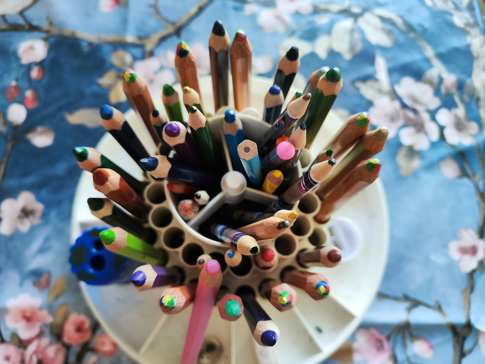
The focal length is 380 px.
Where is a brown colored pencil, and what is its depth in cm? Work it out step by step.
Location: (241, 69)
Edges: (240, 29), (241, 109)
Size in pixels = √((241 - 240)² + (109 - 29)²) = 80 px
Physical size ≈ 4.4 cm
Depth = focal length × physical size / size in pixels = 380 × 4.4 / 80 = 20.9 cm
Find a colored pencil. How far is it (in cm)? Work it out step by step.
Location: (219, 64)
Edges: (217, 110), (218, 20)
Size in pixels = √((218 - 217)² + (110 - 20)²) = 90 px
Physical size ≈ 5.1 cm
Depth = focal length × physical size / size in pixels = 380 × 5.1 / 90 = 21.5 cm
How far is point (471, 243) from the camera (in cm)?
31.7
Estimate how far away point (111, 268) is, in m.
0.217
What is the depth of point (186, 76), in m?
0.207
